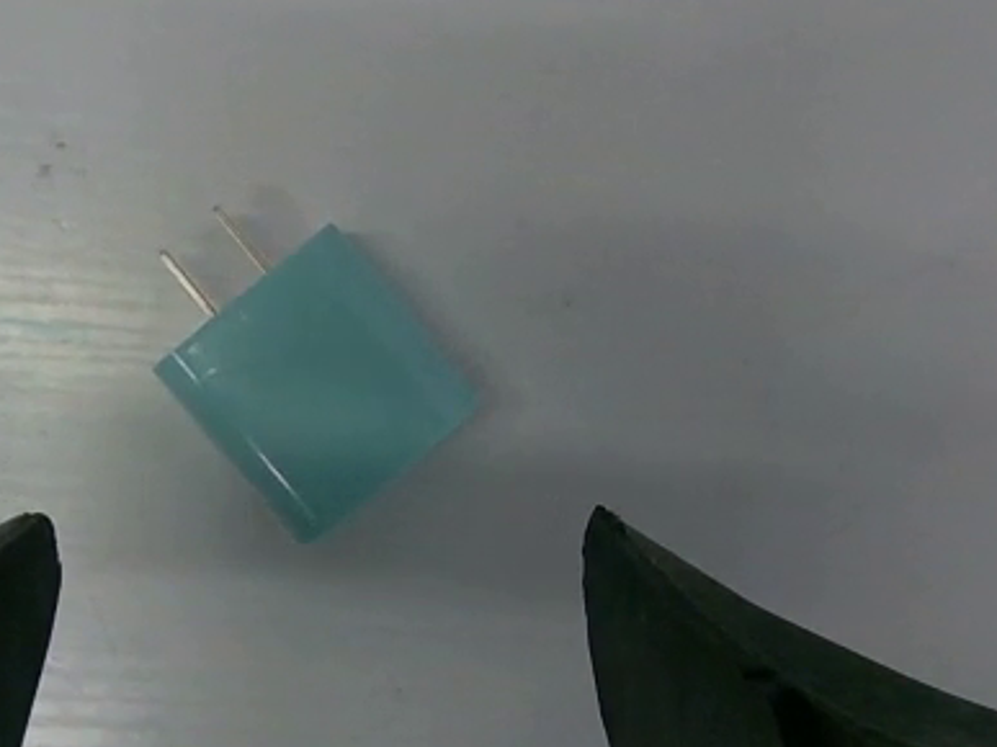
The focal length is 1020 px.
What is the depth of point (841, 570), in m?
0.211
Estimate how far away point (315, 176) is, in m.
0.196
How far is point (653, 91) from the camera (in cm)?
19.9
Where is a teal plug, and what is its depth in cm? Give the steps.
Location: (315, 379)
Opposite edges: (204, 428), (384, 278)
Size in the image = sqrt((384 - 204)**2 + (428 - 278)**2) = 234 px
Actual size ~ 4.1 cm
Distance from the camera = focal length * actual size / size in the image = 1020 * 4.1 / 234 = 17.9 cm
